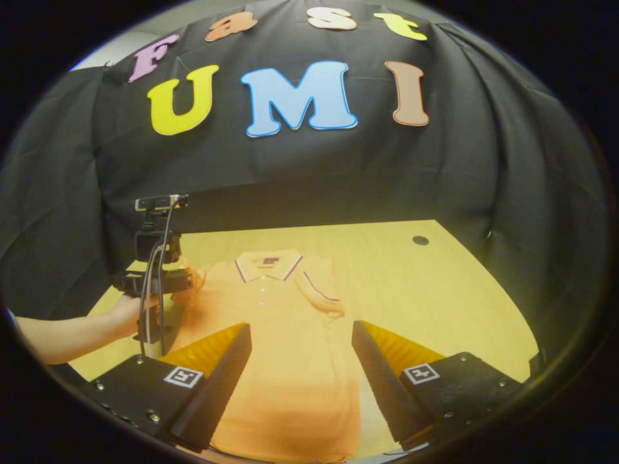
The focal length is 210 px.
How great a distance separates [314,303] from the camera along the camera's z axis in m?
0.384

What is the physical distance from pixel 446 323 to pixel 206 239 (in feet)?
2.546

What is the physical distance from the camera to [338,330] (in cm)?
33.2

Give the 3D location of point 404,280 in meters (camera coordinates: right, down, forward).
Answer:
(0.225, 0.128, 0.437)

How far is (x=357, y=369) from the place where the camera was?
0.252m

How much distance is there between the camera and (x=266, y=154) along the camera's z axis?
613mm

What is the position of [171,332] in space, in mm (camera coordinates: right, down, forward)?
(-284, 237, 308)

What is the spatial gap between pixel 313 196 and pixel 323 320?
45.6cm

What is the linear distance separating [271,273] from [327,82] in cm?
68.2

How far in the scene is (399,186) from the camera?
660 mm

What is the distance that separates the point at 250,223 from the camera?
724 mm

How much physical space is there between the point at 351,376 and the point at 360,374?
1.5 cm

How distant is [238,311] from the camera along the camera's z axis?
37.9cm

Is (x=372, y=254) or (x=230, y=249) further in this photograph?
(x=230, y=249)

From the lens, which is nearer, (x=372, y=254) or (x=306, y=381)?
(x=306, y=381)

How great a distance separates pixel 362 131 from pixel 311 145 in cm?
17.4

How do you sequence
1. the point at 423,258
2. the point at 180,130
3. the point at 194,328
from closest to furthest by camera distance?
the point at 194,328
the point at 423,258
the point at 180,130

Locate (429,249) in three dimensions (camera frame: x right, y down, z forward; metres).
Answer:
(0.354, 0.057, 0.535)

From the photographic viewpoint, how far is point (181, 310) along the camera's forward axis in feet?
1.220

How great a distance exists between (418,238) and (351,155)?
1.213 ft

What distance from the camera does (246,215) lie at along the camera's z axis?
70.9 centimetres

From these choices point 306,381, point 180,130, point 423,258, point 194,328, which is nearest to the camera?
point 306,381

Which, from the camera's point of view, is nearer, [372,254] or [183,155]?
[372,254]
